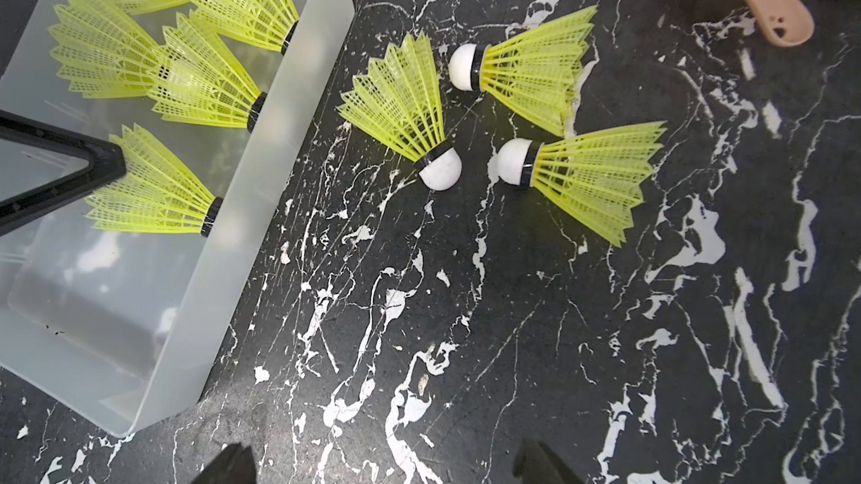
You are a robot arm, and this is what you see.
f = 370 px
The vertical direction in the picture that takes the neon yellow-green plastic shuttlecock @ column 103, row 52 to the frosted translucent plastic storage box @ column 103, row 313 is down.
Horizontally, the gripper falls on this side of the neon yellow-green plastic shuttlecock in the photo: right
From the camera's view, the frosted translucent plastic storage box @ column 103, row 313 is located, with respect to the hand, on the left.
